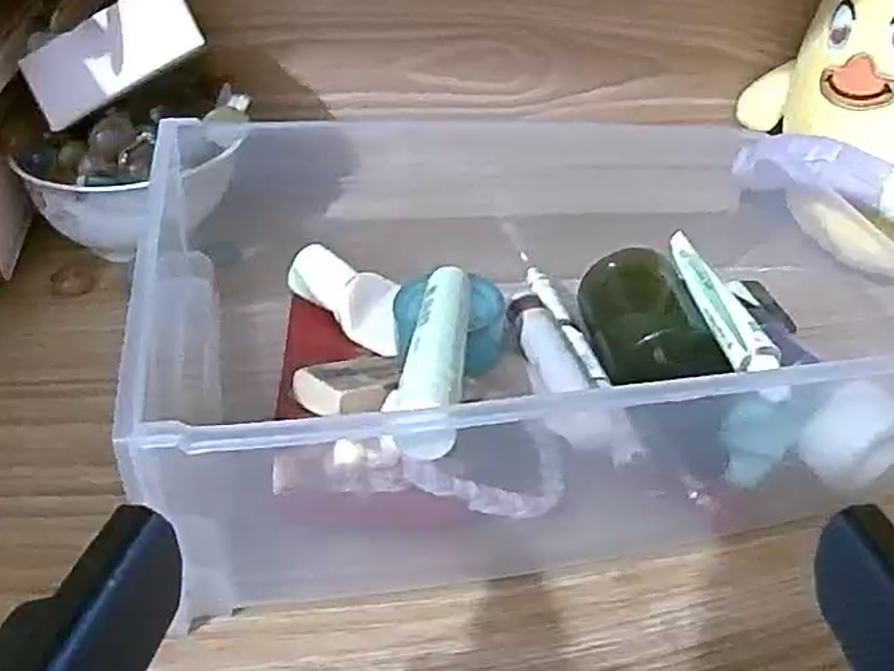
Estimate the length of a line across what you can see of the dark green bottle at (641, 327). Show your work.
Physical size ≈ 4.0 cm
Endpoints: (597, 354), (691, 299)
Size in pixels = √((691 - 597)² + (354 - 299)²) = 109 px
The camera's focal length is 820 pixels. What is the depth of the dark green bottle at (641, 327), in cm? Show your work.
Depth = focal length · physical size / size in pixels = 820 · 4.0 / 109 = 30.1 cm
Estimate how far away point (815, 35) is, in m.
0.404
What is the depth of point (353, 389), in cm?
22.9
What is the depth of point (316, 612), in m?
0.214
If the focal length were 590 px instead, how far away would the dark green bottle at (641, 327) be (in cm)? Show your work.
Depth = focal length · physical size / size in pixels = 590 · 4.0 / 109 = 21.7 cm
